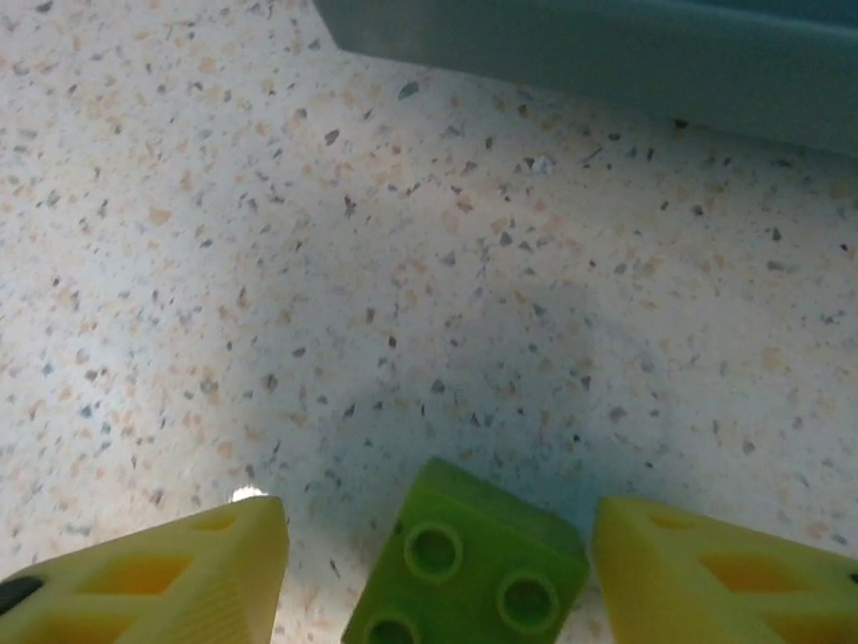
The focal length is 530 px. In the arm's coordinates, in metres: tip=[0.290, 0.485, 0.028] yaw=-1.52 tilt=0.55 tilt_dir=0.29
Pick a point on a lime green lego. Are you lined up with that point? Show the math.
Lime green lego: at (469, 564)
Going straight down, the gripper lands at: (438, 522)
Error right in the picture ≈ 0.006 m
Error up in the picture ≈ -0.003 m
Picture right, in the arm's axes = (cos(yaw), sin(yaw)) = (cos(-1.52), sin(-1.52)) = (0.051, -0.999)
Picture up, in the arm's axes = (-sin(yaw), cos(yaw)) = (0.999, 0.051)
Move = error right × picture right + error up × picture up = 0.006 × (0.051, -0.999) + (-0.003) × (0.999, 0.051) = (-0.003, -0.006) m
Target = tip + move = (0.290, 0.485) + (-0.003, -0.006) = (0.287, 0.479) m
Distance to move = √((-0.003)² + (-0.006)²) = 0.007 m
Lined up (within 0.02 m)? 0.007 < 0.02, so yes
